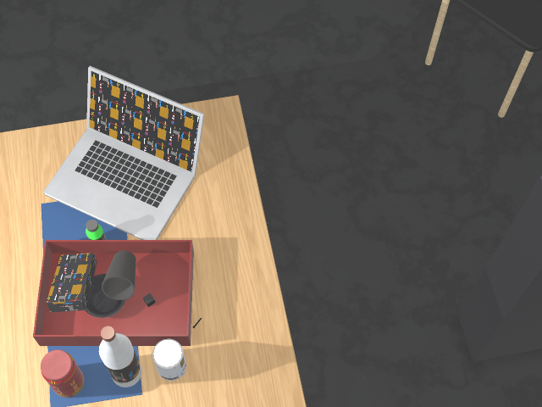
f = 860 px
<question>Is the cup near (x=120, y=276) nearer than 100 cm to the camera or not? Format: JSON</question>
<answer>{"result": false}</answer>
<question>Kindly provide the distance between the cup near (x=120, y=276) and the box near (x=72, y=282). (in centimetres) Format: JSON</question>
<answer>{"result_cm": 13}</answer>
<question>Find the depth of the jar near (x=62, y=373). (in centimetres) Format: JSON</question>
<answer>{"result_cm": 199}</answer>
<question>If I drew a straight line from pixel (x=347, y=138) to the can near (x=169, y=359), how long would it be? (in centimetres) Format: JSON</question>
<answer>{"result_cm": 164}</answer>
<question>What's the depth of the can near (x=169, y=359) in this frame? (in centimetres) Format: JSON</question>
<answer>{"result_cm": 205}</answer>
<question>From this vantage point, how far off is pixel (x=173, y=199)? (in centimetres) Format: JSON</question>
<answer>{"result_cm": 236}</answer>
